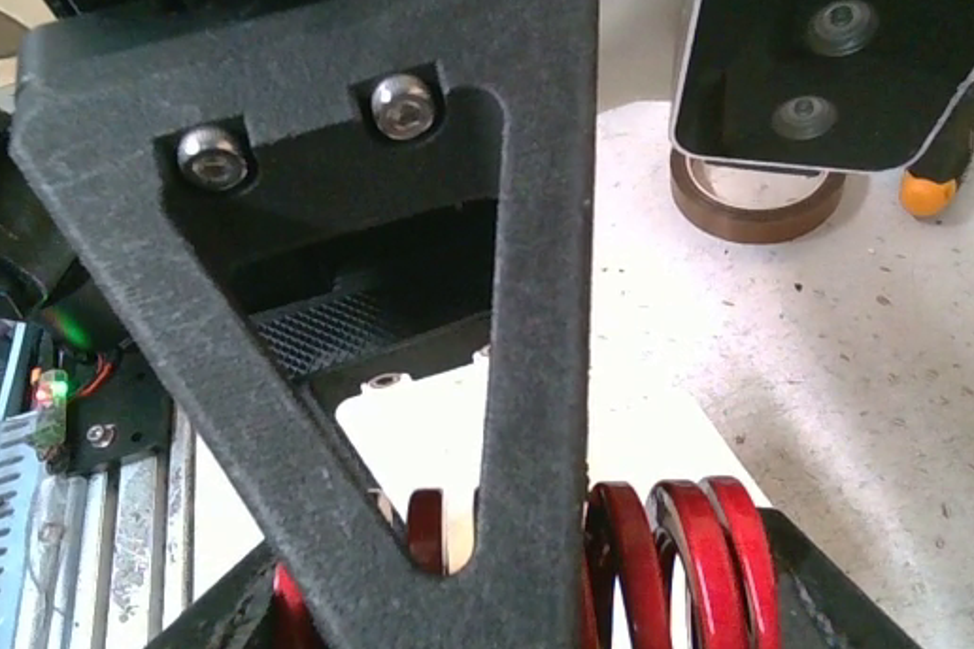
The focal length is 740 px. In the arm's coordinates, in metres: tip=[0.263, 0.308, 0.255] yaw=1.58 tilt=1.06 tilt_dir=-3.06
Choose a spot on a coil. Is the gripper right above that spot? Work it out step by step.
Coil: pixel (705, 527)
Where the gripper would land: (515, 555)
Error right in the image ≈ 0.024 m
Error up in the image ≈ -0.001 m
Image right, in the arm's axes = (cos(yaw), sin(yaw)) = (cos(1.58), sin(1.58)) = (-0.009, 1.000)
Image up, in the arm's axes = (-sin(yaw), cos(yaw)) = (-1.000, -0.009)
Move = error right × image right + error up × image up = 0.024 × (-0.009, 1.000) + (-0.001) × (-1.000, -0.009) = (0.001, 0.024) m
New position = tip + move = (0.263, 0.308) + (0.001, 0.024) = (0.264, 0.332) m
Distance to move = √(0.001² + 0.024²) = 0.024 m
Lined up (within 0.02 m)? 0.024 ≥ 0.02, so no
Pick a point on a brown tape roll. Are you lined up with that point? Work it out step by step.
Brown tape roll: pixel (725, 202)
Where the gripper would land: (515, 555)
Error right in the image ≈ 0.087 m
Error up in the image ≈ 0.260 m
Image right, in the arm's axes = (cos(yaw), sin(yaw)) = (cos(1.58), sin(1.58)) = (-0.009, 1.000)
Image up, in the arm's axes = (-sin(yaw), cos(yaw)) = (-1.000, -0.009)
Move = error right × image right + error up × image up = 0.087 × (-0.009, 1.000) + 0.260 × (-1.000, -0.009) = (-0.261, 0.085) m
New position = tip + move = (0.263, 0.308) + (-0.261, 0.085) = (0.002, 0.393) m
Distance to move = √((-0.261)² + 0.085²) = 0.274 m
Lined up (within 0.02 m)? 0.274 ≥ 0.02, so no
